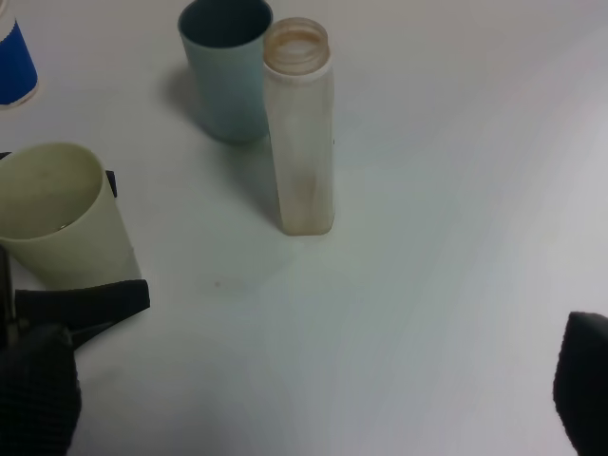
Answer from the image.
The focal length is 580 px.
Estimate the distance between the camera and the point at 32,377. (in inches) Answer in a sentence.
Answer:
The point at 32,377 has a depth from the camera of 4 inches.
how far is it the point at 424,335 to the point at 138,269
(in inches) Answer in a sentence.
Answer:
A string stretched from the point at 424,335 to the point at 138,269 would measure 8 inches.
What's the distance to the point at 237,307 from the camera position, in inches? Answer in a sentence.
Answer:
Along the camera's viewing axis, the point at 237,307 is 15 inches out.
